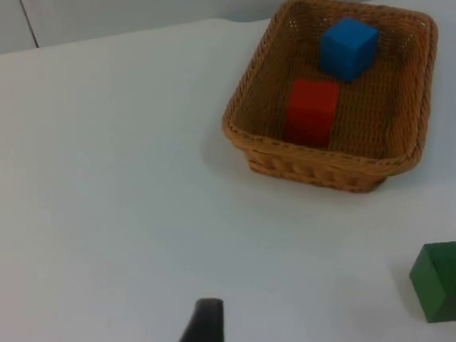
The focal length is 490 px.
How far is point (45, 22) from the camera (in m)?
0.693
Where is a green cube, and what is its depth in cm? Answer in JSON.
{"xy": [435, 271], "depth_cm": 39.6}
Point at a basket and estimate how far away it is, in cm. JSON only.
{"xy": [382, 115], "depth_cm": 57.5}
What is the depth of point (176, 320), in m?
0.432
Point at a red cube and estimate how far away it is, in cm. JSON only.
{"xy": [312, 100], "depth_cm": 51.7}
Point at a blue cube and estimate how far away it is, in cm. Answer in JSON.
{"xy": [350, 42], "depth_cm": 58.3}
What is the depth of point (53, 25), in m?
0.699
